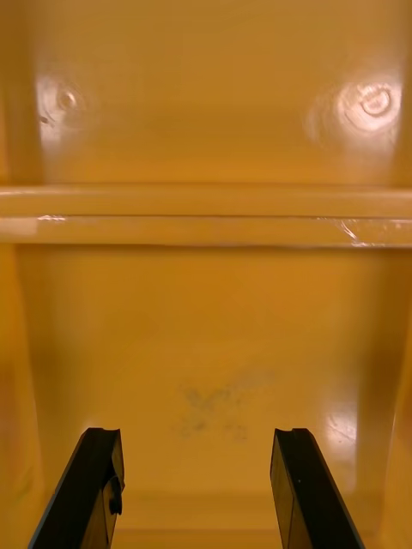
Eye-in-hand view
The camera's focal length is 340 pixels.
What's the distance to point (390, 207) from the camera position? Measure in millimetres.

179 mm

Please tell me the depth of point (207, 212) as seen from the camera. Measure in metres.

0.18 m

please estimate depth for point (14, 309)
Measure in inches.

10 in

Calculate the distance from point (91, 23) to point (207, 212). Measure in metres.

0.15 m

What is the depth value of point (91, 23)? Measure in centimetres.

22 cm

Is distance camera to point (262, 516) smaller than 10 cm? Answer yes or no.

no

